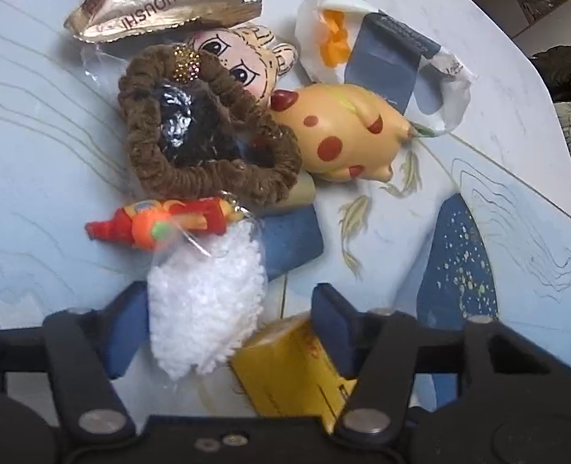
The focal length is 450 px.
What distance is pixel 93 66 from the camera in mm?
175

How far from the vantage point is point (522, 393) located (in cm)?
6.6

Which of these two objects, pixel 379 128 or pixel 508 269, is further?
pixel 508 269

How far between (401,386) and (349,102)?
5.90 inches

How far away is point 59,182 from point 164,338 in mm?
72

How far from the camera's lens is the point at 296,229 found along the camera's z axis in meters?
0.21

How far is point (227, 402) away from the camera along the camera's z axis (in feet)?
0.55

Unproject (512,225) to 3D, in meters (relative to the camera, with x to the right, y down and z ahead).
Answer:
(0.200, -0.001, 0.359)

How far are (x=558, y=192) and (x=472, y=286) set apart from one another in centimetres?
27.4

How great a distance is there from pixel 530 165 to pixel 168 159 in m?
0.42

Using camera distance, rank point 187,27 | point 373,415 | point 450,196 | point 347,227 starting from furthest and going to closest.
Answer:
1. point 450,196
2. point 347,227
3. point 187,27
4. point 373,415

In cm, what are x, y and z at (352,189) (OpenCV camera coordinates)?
(3.7, -2.3, 24.7)

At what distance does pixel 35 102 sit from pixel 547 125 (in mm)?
595

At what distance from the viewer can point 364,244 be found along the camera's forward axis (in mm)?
240

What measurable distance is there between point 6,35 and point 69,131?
2.24 inches

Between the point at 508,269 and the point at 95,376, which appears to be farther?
the point at 508,269

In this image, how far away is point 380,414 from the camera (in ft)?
0.22

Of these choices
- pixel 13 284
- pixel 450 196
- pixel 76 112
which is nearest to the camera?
pixel 13 284

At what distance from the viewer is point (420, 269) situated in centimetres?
26.2

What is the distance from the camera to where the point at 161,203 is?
0.472 feet

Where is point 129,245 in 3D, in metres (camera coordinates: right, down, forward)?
(-0.059, 0.006, 0.164)

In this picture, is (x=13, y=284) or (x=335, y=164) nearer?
(x=13, y=284)

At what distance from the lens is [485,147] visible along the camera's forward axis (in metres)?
0.37
